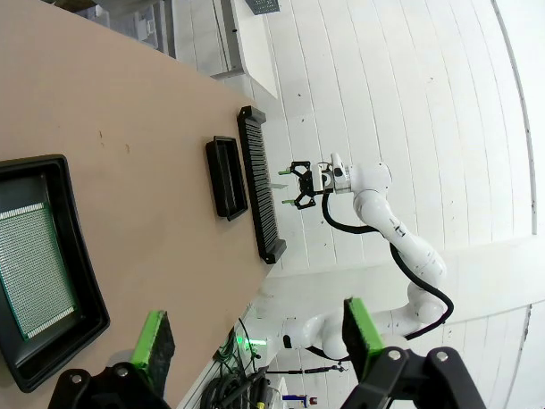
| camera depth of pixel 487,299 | 1.9 metres. |
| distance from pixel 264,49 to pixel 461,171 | 1.4 metres. |
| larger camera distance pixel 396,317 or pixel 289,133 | Pixel 289,133. |
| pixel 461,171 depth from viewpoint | 1.9 metres. |
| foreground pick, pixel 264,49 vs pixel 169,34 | Pixel 264,49. |
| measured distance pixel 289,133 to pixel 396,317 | 1.5 metres. |
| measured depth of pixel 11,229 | 0.2 metres. |
